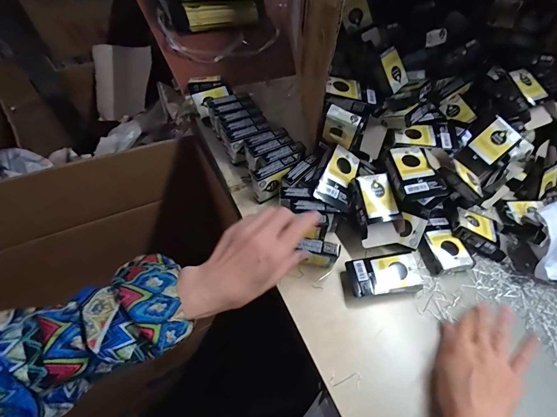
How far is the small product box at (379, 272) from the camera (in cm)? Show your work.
Endpoints: (349, 281), (419, 270)
Actual size ~ 9.7 cm
Apparent size = sqrt((419 - 349)**2 + (281 - 270)**2) = 71 px
Focal length ~ 320 px
Distance from the camera = focal length * actual size / apparent size = 320 * 9.7 / 71 = 43.7 cm
